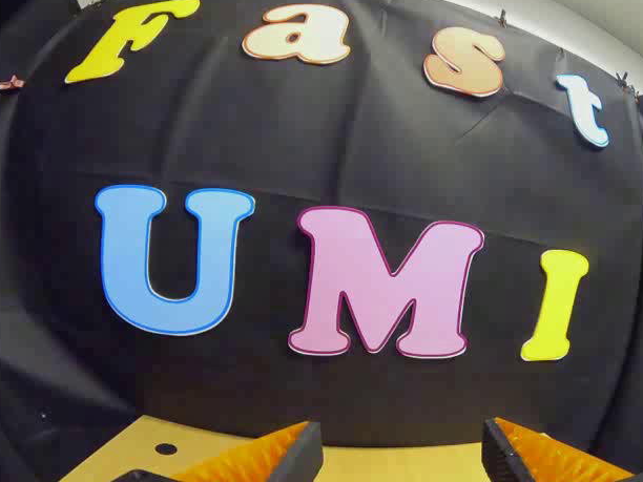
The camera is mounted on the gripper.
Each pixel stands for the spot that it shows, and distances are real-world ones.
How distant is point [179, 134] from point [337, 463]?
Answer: ~84.8 centimetres.
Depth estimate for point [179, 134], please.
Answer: ~62.7 centimetres.
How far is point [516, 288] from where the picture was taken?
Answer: ~61.5 centimetres.
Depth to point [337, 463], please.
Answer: ~57.9 centimetres.
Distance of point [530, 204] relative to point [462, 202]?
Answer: ~17.1 centimetres.
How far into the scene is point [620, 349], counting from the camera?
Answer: ~59.1 centimetres.
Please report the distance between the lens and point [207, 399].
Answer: ~62.0 centimetres.
